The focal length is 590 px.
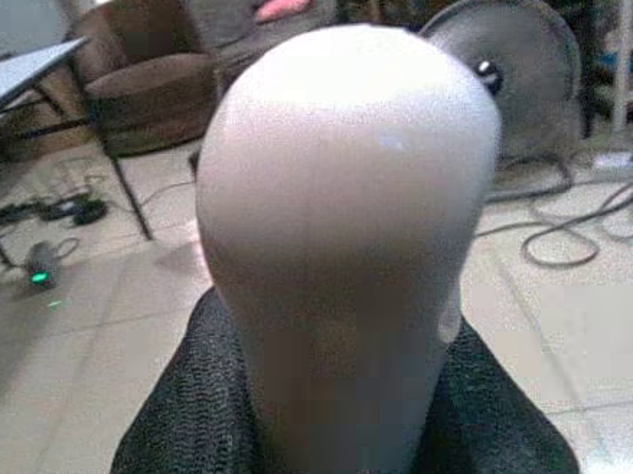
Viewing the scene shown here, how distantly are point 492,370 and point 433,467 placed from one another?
0.054ft

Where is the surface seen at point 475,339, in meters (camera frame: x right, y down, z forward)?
(0.020, 0.013, 0.077)

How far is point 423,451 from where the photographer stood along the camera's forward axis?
0.062m

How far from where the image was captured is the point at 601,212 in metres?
1.346

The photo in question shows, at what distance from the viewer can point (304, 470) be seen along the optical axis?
0.204 feet

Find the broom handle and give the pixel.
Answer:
[345, 248]

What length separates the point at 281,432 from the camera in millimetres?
60

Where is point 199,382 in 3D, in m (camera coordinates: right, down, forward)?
(-0.013, 0.016, 0.063)

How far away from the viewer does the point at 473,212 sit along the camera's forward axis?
67 millimetres

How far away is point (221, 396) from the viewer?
0.061 m

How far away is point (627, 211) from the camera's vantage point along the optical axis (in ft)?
4.373

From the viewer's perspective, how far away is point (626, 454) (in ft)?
2.854
